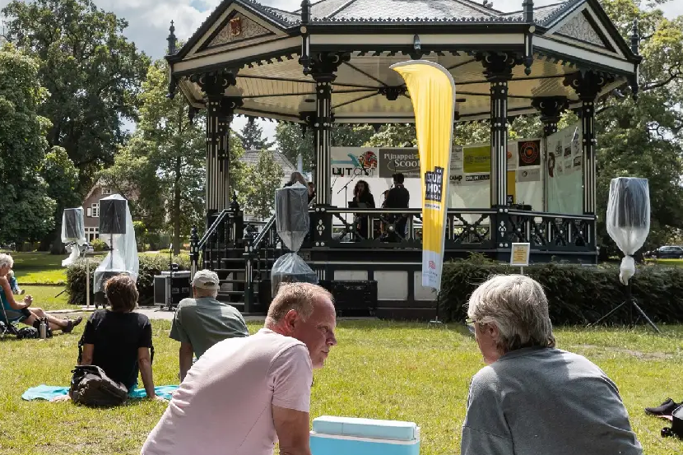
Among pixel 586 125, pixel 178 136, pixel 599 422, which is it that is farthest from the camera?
pixel 178 136

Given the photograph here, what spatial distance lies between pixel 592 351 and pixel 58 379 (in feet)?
23.5

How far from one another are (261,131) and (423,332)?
5765cm

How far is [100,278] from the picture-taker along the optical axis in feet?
55.5

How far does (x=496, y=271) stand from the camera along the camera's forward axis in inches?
662

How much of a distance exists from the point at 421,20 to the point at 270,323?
48.8 ft

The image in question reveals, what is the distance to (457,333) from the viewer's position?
14.7 m

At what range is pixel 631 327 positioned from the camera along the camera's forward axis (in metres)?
16.1

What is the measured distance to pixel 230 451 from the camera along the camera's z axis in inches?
145

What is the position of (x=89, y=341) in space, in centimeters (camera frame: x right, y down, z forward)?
(-222, 100, 778)

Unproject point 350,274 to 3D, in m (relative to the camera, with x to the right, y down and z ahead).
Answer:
(0.15, 0.92, 17.91)

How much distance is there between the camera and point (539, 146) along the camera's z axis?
23.3 metres

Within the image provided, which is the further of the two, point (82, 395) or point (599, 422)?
point (82, 395)

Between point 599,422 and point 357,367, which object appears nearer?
point 599,422

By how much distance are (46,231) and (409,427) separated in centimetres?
3827

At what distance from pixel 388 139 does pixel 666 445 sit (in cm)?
3593

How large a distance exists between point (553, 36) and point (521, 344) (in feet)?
53.0

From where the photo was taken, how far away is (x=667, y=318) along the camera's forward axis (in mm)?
17209

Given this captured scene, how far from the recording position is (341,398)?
27.1 feet

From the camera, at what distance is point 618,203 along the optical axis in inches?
618

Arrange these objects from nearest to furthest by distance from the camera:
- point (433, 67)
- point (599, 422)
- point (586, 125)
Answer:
point (599, 422) < point (433, 67) < point (586, 125)

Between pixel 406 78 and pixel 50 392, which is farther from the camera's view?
pixel 406 78

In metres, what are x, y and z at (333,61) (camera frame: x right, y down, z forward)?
(-0.18, -3.38, 18.31)
